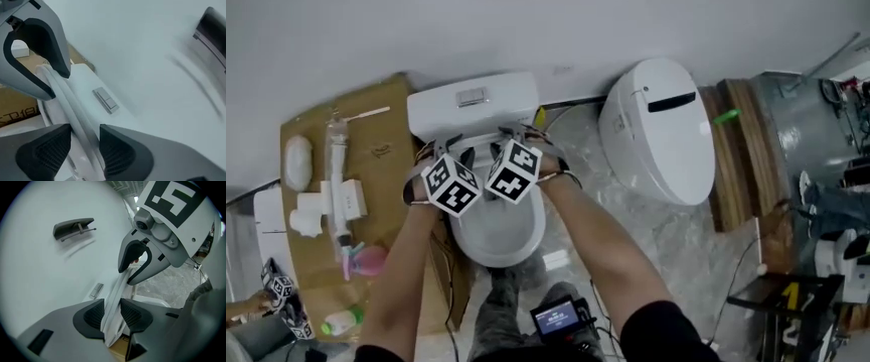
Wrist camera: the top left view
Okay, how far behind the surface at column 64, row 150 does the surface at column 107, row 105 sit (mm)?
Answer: 175
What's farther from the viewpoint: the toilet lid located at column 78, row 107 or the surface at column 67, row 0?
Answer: surface at column 67, row 0
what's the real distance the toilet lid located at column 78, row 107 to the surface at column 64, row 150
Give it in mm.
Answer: 54
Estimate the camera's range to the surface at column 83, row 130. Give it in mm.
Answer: 102
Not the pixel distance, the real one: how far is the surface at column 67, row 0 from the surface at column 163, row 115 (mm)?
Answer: 974
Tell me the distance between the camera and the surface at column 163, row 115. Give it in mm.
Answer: 383
